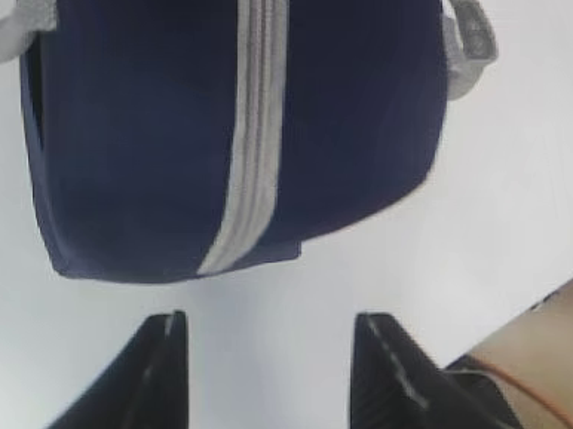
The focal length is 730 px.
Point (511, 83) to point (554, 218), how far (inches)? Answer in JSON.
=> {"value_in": 3.5}
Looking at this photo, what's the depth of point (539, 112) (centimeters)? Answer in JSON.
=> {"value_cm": 47.4}
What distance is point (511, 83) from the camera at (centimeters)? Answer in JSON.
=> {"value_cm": 47.1}
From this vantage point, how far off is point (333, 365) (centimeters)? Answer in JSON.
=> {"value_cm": 43.0}
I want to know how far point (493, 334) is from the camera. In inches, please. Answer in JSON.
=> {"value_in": 18.1}
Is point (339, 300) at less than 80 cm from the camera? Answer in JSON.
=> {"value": true}
